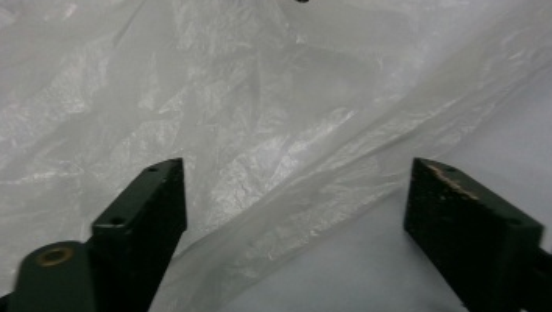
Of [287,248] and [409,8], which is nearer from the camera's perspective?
[287,248]

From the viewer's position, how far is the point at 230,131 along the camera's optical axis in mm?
116

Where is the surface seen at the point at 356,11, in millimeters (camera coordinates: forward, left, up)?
(145, -34, 62)

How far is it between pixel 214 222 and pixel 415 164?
0.192 feet

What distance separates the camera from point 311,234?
0.392ft

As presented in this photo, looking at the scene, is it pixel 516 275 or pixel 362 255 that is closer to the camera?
pixel 516 275

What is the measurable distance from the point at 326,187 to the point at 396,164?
0.03m

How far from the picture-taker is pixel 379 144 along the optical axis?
0.389 feet

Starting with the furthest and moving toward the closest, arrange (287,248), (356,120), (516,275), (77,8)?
1. (77,8)
2. (356,120)
3. (287,248)
4. (516,275)

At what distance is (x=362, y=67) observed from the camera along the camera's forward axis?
0.14 meters

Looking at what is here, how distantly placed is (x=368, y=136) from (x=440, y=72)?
40 mm

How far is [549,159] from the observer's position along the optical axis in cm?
11.5

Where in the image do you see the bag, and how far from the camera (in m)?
(214,85), 0.136 m

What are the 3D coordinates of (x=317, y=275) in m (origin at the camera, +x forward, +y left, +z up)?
(0.115, -0.014, -0.040)

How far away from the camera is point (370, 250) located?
0.12 metres

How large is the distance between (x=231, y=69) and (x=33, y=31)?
0.10 m

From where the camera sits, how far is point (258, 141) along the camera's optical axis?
0.391 ft

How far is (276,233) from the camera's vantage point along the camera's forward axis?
97 millimetres
